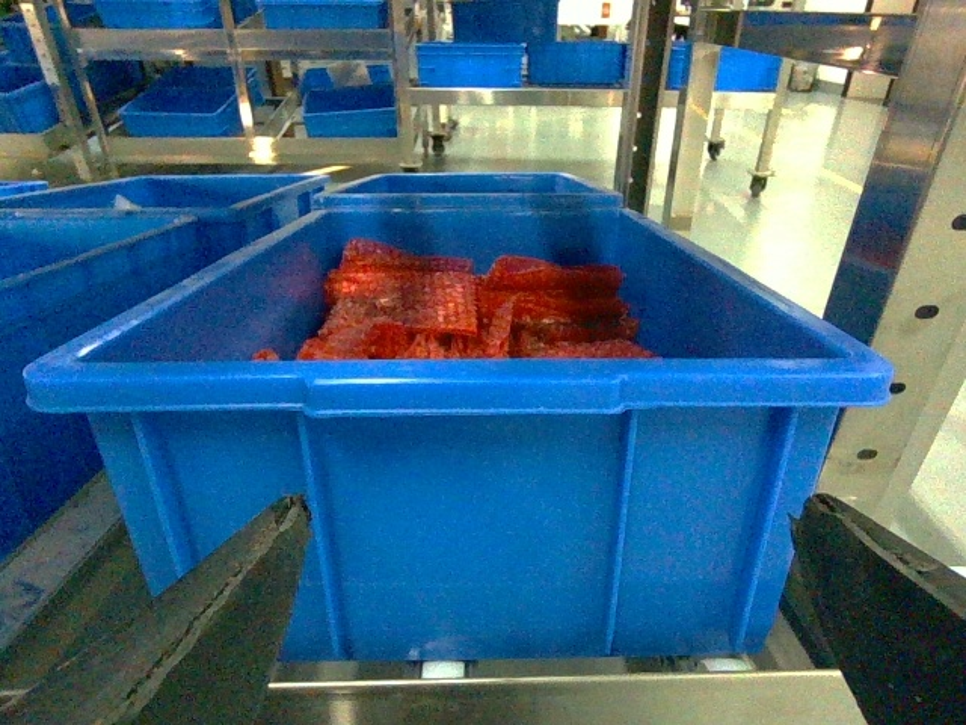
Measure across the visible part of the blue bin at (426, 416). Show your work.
Actual size ≈ 30.9 cm
Edge pixels: (91, 421), (838, 412)
Size in the image = √((838 - 91)² + (421 - 412)²) = 747 px
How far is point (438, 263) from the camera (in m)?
0.65
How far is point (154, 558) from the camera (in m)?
0.28
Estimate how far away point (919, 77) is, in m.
0.30
